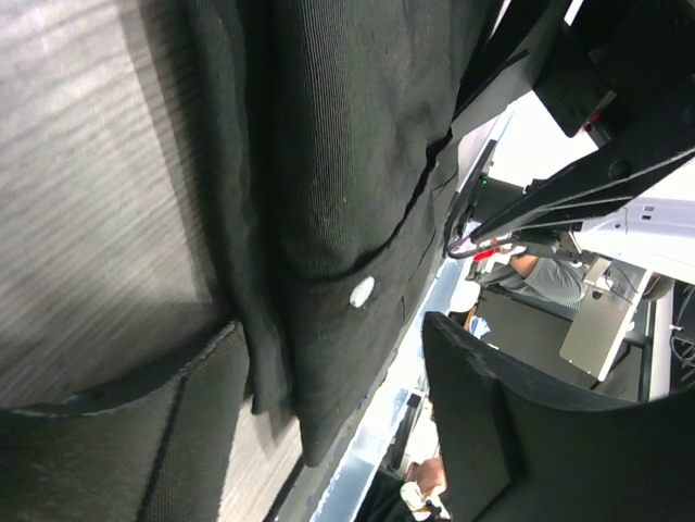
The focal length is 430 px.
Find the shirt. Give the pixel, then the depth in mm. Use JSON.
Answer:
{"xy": [338, 164], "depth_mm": 102}

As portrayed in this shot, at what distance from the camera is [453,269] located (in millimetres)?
753

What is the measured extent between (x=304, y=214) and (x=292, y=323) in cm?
4.5

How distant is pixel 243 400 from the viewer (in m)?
0.173

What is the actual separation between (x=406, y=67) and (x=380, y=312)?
93 mm

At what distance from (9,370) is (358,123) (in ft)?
0.285

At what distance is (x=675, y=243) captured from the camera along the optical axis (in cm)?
42.3

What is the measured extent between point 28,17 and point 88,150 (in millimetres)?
21

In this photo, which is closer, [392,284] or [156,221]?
[156,221]

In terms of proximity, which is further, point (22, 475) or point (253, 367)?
point (253, 367)

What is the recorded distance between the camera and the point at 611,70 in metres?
0.189

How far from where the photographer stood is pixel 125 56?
0.249 ft

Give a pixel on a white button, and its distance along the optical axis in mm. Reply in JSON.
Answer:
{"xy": [362, 289], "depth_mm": 140}

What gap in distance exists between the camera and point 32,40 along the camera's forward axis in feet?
0.205

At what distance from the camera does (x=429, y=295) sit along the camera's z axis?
57.7 cm

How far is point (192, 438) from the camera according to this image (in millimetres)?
90

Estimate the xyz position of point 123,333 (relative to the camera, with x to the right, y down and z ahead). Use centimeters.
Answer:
(-5.3, 1.6, 10.0)

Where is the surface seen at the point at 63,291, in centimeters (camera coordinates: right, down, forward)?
(-5.5, 0.6, 8.2)

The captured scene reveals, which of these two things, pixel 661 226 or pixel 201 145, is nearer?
pixel 201 145
